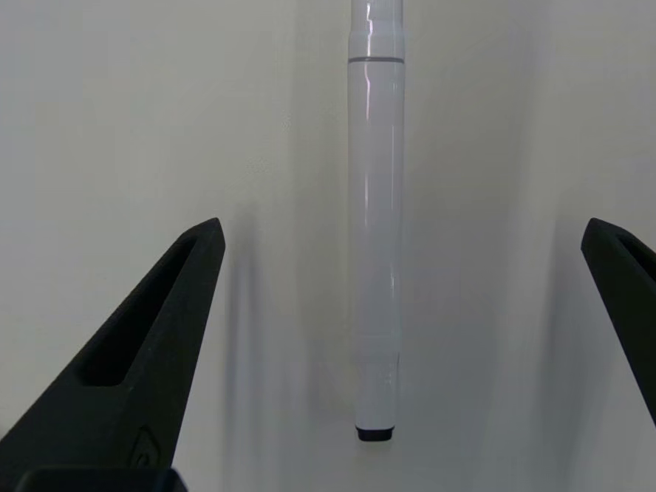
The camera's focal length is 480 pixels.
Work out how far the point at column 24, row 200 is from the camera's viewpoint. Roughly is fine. 16 cm or so.
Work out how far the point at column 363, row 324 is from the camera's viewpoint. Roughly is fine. 15 cm or so.
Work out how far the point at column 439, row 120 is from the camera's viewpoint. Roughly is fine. 15 cm or so.
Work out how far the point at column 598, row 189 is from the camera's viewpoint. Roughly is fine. 15 cm or so.
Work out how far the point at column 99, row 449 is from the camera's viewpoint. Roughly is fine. 7 cm or so.
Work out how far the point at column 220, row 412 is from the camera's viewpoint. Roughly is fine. 17 cm or so.
